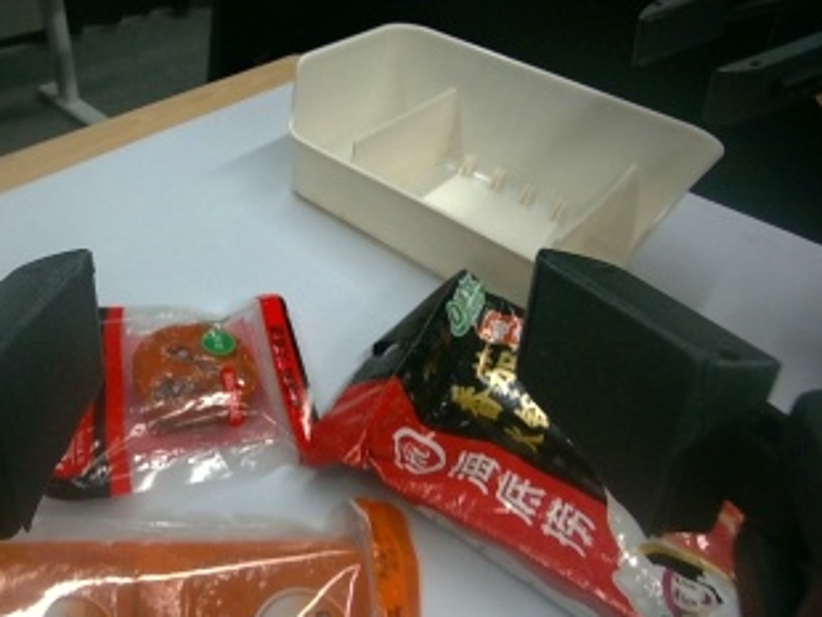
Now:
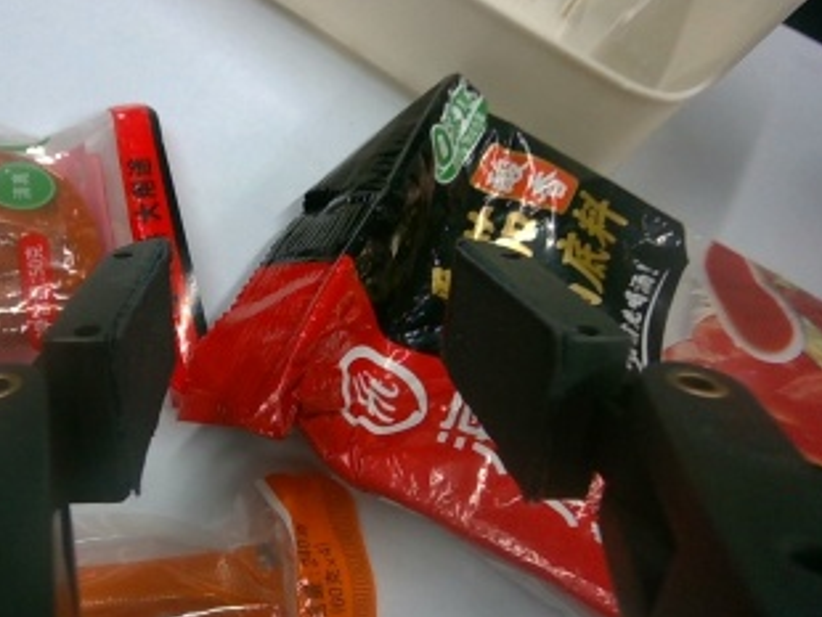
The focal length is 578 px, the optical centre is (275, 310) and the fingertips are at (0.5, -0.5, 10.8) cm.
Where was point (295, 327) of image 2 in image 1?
[367, 414]
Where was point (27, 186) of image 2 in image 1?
[221, 342]
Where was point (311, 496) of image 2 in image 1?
[380, 511]
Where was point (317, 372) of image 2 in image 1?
[380, 437]
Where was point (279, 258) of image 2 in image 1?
[358, 380]
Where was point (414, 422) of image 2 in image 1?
[438, 468]
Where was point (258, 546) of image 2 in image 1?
[350, 533]
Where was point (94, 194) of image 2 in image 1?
[251, 345]
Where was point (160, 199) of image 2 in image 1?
[289, 348]
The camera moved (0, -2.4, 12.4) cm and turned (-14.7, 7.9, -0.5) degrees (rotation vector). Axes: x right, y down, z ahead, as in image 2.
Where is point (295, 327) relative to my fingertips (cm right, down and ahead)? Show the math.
Same point in image 1: (367, 414)
Lens distortion: small
Without the rotation = (367, 414) rotated by (14.7, -7.9, 0.5) degrees = (285, 264)
Disparity in y = 264 − 327 = -63 px
Pixels from centre = 264 − 310 = -46 px
Depth = (focal length × move down − pixels from centre × move ahead) ÷ disparity = (578 × (-2.4) − (-46) × 12.4) ÷ (-63) = (-1387.2 − (-570.4)) ÷ (-63) = -816.8 ÷ (-63) = 13.0 cm
Right of the camera = (x − centre x) × depth ÷ focal length = (295 − 275) × 13.0 ÷ 578 = 0.4 cm
Down from the camera = (y − centre y) × depth ÷ focal length = (327 − 310) × 13.0 ÷ 578 = 0.4 cm
Offset = (right, down, depth) − fingertips = (0.4, 0.4, 13.0) − (0.5, -0.5, 10.8) = (-0.1, 0.9, 2.2) cm
Would closing now pinch that exact spot? no
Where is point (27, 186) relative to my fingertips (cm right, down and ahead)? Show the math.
Same point in image 1: (221, 342)
Lens distortion: small
Without the rotation = (221, 342) rotated by (14.7, -7.9, 0.5) degrees = (137, 190)
Disparity in x = 137 − 27 = 110 px
Pixels from centre = 137 − 275 = -138 px
Depth = (focal length × move right − pixels from centre × move ahead) ÷ disparity = (578 × 0 − (-138) × 12.4) ÷ 110 = (0 − (-1711.2)) ÷ 110 = 1711.2 ÷ 110 = 15.6 cm
Right of the camera = (x − centre x) × depth ÷ focal length = (27 − 275) × 15.6 ÷ 578 = -6.7 cm
Down from the camera = (y − centre y) × depth ÷ focal length = (186 − 310) × 15.6 ÷ 578 = -3.3 cm
Offset = (right, down, depth) − fingertips = (-6.7, -3.3, 15.6) − (0.5, -0.5, 10.8) = (-7.2, -2.8, 4.8) cm
Would closing now pinch that exact spot? no
